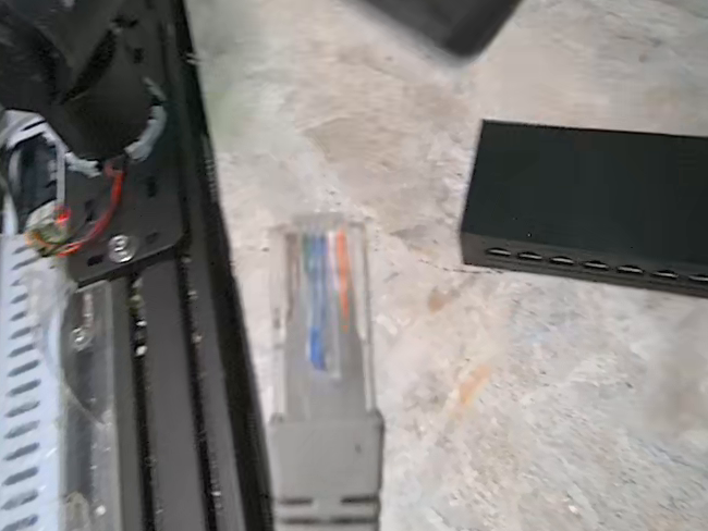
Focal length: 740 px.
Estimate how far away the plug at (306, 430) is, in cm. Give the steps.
Physical size ≈ 1.3 cm
Opposite edges: (265, 430), (381, 430)
Apparent size = 381 - 265 = 116 px
Distance from the camera = focal length · physical size / apparent size = 740 · 1.3 / 116 = 8.3 cm
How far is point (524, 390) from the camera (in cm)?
32.6
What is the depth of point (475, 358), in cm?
34.0
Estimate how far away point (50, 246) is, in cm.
42.3
